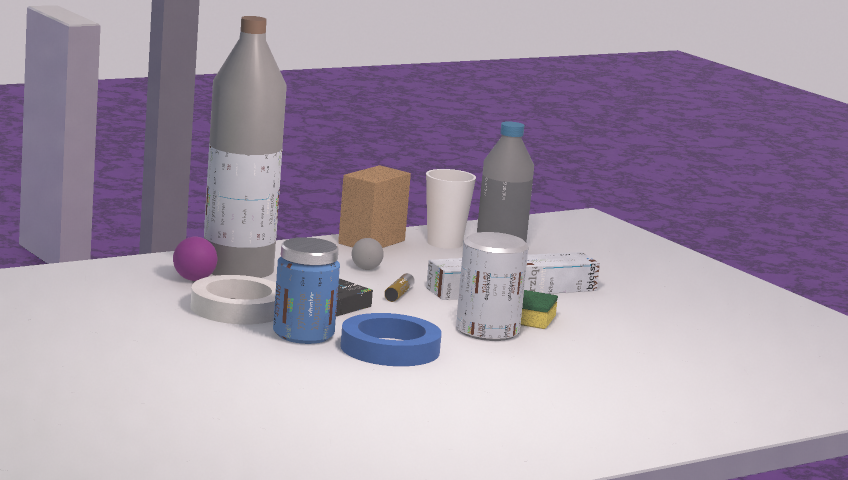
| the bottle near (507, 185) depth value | 2.71 m. |
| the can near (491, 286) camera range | 2.39 m. |
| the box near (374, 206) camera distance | 2.69 m. |
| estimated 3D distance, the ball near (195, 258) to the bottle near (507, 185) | 0.44 m. |
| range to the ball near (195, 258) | 2.50 m. |
